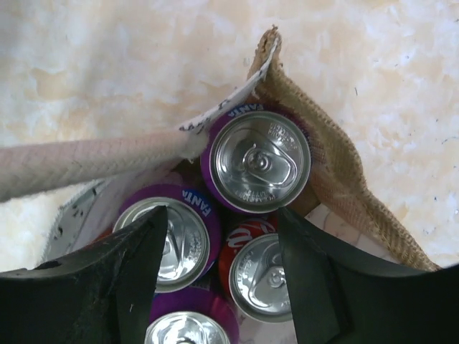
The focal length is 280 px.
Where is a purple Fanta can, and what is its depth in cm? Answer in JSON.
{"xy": [195, 313], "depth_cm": 15.7}
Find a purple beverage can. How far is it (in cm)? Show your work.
Pixel: (255, 160)
Edges: (239, 211), (273, 111)
Span in pixels = √((273 - 239)² + (211 - 111)²) = 106 px
Real span ≈ 5.6 cm
Distance from the camera = focal length × real span / span in pixels = 280 × 5.6 / 106 = 14.8 cm
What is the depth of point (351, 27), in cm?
25.2
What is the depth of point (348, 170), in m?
0.121
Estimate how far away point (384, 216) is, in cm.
12.4
